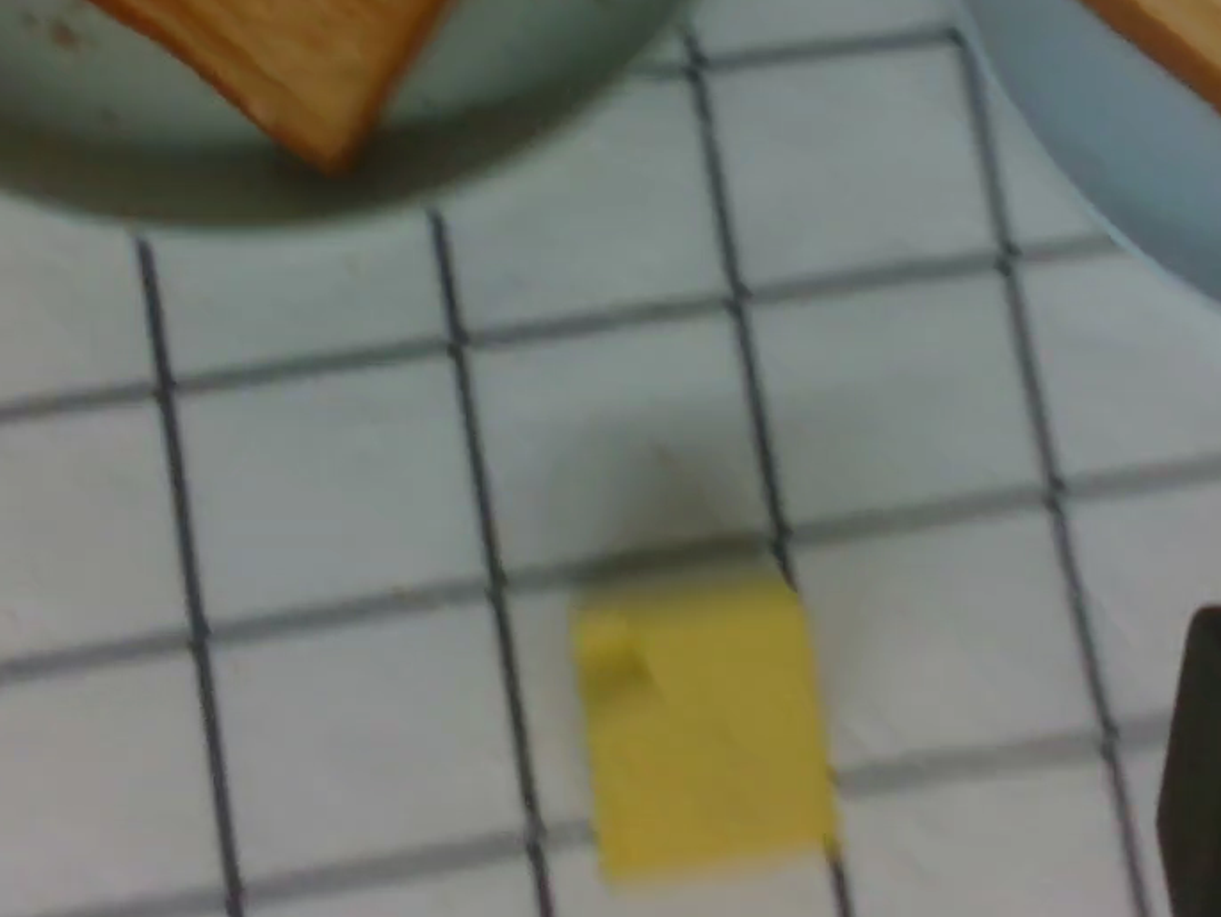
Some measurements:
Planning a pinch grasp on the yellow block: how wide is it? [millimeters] Approximately 33 mm.
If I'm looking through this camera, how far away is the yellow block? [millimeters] Approximately 230 mm.
